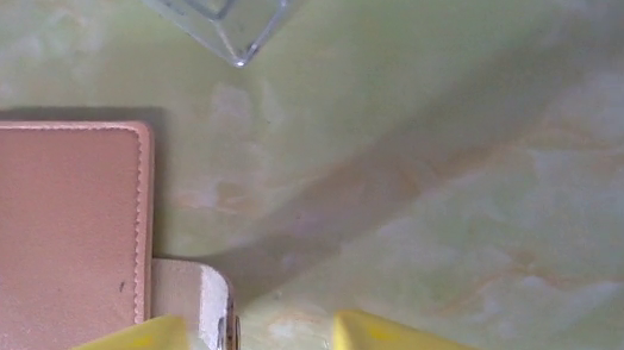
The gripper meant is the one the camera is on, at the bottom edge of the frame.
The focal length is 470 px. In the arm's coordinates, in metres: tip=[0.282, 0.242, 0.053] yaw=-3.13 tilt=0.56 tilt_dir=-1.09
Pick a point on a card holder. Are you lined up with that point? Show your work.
Card holder: pixel (52, 197)
Going straight down, the gripper lands at: (298, 289)
Gap right in the image ≈ -0.079 m
Gap up in the image ≈ 0.027 m
Image right, in the arm's axes = (cos(yaw), sin(yaw)) = (cos(-3.13), sin(-3.13)) = (-1.000, -0.012)
Image up, in the arm's axes = (-sin(yaw), cos(yaw)) = (0.012, -1.000)
Move = gap right * image right + gap up * image up = -0.079 * (-1.000, -0.012) + 0.027 * (0.012, -1.000) = (0.079, -0.026) m
Goal = tip + move = (0.282, 0.242) + (0.079, -0.026) = (0.361, 0.216) m
Length of the move = sqrt(0.079^2 + (-0.026)^2) = 0.083 m
Lined up (within 0.02 m)? 0.083 >= 0.02, so no
